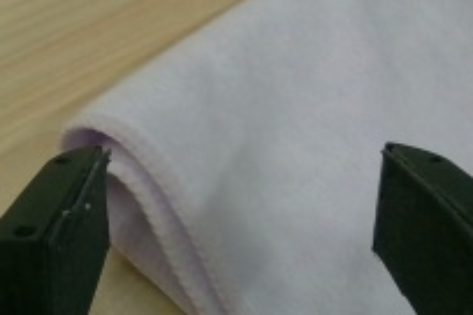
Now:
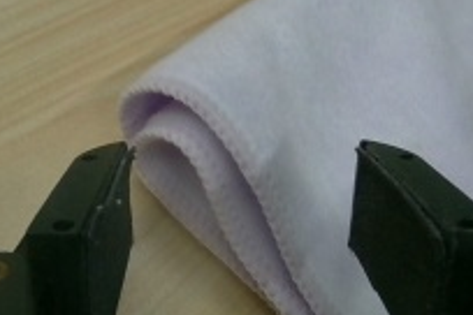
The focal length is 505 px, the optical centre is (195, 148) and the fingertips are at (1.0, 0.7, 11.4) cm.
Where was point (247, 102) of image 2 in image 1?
[179, 135]
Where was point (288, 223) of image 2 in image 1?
[217, 251]
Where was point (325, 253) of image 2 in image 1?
[257, 278]
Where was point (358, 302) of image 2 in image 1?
out of view
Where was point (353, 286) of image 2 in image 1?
[285, 309]
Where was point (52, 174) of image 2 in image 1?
out of view
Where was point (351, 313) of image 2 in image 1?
out of view
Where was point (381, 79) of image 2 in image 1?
[321, 105]
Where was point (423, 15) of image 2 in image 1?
[365, 40]
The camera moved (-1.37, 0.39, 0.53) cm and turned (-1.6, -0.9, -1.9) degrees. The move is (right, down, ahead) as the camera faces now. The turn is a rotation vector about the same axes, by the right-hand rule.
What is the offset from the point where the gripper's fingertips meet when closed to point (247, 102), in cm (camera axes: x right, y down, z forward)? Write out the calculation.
Same point in image 1: (179, 135)
Lens distortion: small
Corrected for the turn = (179, 135) rotated by (1.6, 0.9, 1.9) degrees = (188, 120)
Disparity in x = 188 - 247 = -59 px
Pixels from centre = 188 - 195 = -7 px
Depth = (focal length · move right - pixels from centre · move ahead) / disparity = (505 · (-1.37) - (-7) · 0.53) / (-59) = (-691.85 - (-3.71)) / (-59) = -688.14 / (-59) = 11.7 cm
Right of the camera = (x - centre x) · depth / focal length = (247 - 195) · 11.7 / 505 = 1.2 cm
Down from the camera = (y - centre y) · depth / focal length = (102 - 148) · 11.7 / 505 = -1.1 cm
Offset = (right, down, depth) - fingertips = (1.2, -1.1, 11.7) - (1.0, 0.7, 11.4) = (0.2, -1.8, 0.3) cm
Between the fingers? maybe
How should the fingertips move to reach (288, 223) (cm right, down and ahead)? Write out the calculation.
Same point in image 1: (217, 251)
Lens distortion: small
Corrected for the turn = (217, 251) rotated by (1.6, 0.9, 1.9) degrees = (222, 237)
Disparity in x = 222 - 288 = -66 px
Pixels from centre = 222 - 195 = 27 px
Depth = (focal length · move right - pixels from centre · move ahead) / disparity = (505 · (-1.37) - 27 · 0.53) / (-66) = (-691.85 - 14.31) / (-66) = -706.16 / (-66) = 10.7 cm
Right of the camera = (x - centre x) · depth / focal length = (288 - 195) · 10.7 / 505 = 2.0 cm
Down from the camera = (y - centre y) · depth / focal length = (223 - 148) · 10.7 / 505 = 1.6 cm
Offset = (right, down, depth) - fingertips = (2.0, 1.6, 10.7) - (1.0, 0.7, 11.4) = (1.0, 0.9, -0.7) cm
Between the fingers? yes
